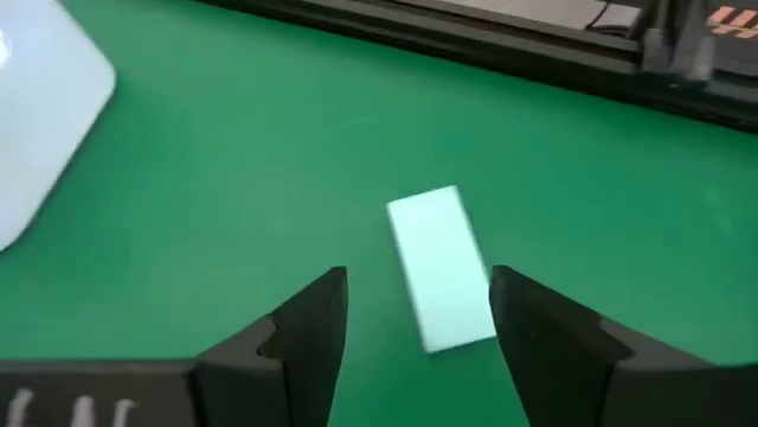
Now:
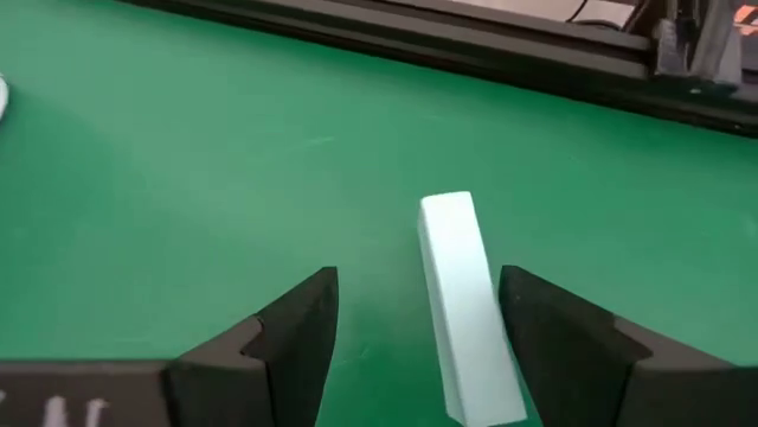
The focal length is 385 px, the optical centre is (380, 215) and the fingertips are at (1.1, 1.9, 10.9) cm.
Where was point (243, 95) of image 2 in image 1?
[297, 82]
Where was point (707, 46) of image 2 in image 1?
[684, 49]
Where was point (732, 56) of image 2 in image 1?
[704, 56]
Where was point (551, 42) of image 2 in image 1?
[557, 43]
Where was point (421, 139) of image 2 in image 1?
[439, 128]
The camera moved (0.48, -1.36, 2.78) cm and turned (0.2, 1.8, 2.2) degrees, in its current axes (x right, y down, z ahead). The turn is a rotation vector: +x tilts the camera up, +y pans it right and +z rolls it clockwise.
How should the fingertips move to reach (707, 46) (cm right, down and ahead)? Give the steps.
Same point in image 1: (684, 49)
Lens distortion: small
Corrected for the turn = (684, 49) rotated by (-0.2, -1.8, -2.2) degrees = (658, 43)
Parallax in x = 658 − 707 = -49 px
Pixels from centre = 658 − 380 = 278 px
Depth = (focal length × move right − pixels from centre × move ahead) ÷ parallax = (385 × 0.48 − 278 × 2.78) ÷ (-49) = (184.8 − 772.84) ÷ (-49) = -588.04 ÷ (-49) = 12.0 cm
Right of the camera = (x − centre x) × depth ÷ focal length = (707 − 380) × 12.0 ÷ 385 = 10.2 cm
Down from the camera = (y − centre y) × depth ÷ focal length = (46 − 215) × 12.0 ÷ 385 = -5.3 cm
From the fingertips = (right, down, depth) − fingertips = (10.2, -5.3, 12.0) − (1.1, 1.9, 10.9) = (9.1, -7.2, 1.1) cm
If I closed now, would that point be between the fingertips? no
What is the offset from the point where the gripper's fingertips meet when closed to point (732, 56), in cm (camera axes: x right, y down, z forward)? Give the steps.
Same point in image 1: (704, 56)
Lens distortion: small
Corrected for the turn = (704, 56) rotated by (-0.2, -1.8, -2.2) degrees = (677, 50)
Parallax in x = 677 − 732 = -55 px
Pixels from centre = 677 − 380 = 297 px
Depth = (focal length × move right − pixels from centre × move ahead) ÷ parallax = (385 × 0.48 − 297 × 2.78) ÷ (-55) = (184.8 − 825.66) ÷ (-55) = -640.86 ÷ (-55) = 11.7 cm
Right of the camera = (x − centre x) × depth ÷ focal length = (732 − 380) × 11.7 ÷ 385 = 10.7 cm
Down from the camera = (y − centre y) × depth ÷ focal length = (56 − 215) × 11.7 ÷ 385 = -4.8 cm
From the fingertips = (right, down, depth) − fingertips = (10.7, -4.8, 11.7) − (1.1, 1.9, 10.9) = (9.6, -6.7, 0.8) cm
If I closed now, would that point be between the fingertips? no
